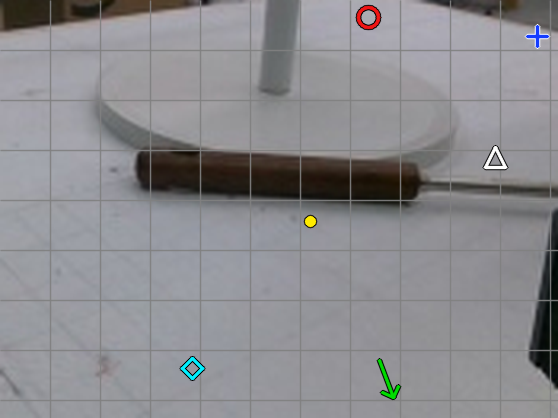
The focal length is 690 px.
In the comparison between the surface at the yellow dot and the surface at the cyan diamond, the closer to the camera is the surface at the cyan diamond.
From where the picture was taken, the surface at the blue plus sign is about 68.5 centimeters away.
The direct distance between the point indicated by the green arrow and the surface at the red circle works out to 54.8 centimeters.
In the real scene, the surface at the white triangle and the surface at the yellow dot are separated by 14.0 centimeters, point to point.
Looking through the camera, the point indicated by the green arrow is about 20.5 centimeters away.
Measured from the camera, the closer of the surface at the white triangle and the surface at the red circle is the surface at the white triangle.
